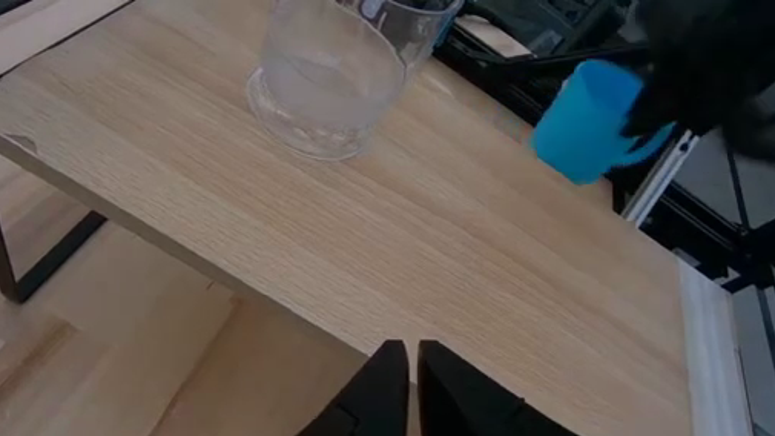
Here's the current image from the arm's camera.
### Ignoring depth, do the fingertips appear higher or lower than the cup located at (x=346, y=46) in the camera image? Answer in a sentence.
The fingertips are lower in the camera image.

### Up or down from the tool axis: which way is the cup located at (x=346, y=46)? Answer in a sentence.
In the end effector's frame, pointing straight at the cup located at (x=346, y=46) requires the gripper to move up.

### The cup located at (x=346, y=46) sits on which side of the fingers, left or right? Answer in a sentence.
Relative to the end effector, the cup located at (x=346, y=46) falls on the left.

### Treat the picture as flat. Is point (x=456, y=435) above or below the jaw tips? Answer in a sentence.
In the picture, point (x=456, y=435) is below the jaw tips.

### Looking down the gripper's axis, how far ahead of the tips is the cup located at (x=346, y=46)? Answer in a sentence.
The approach-axis offset between the TCP and the cup located at (x=346, y=46) is 5.1 inches.

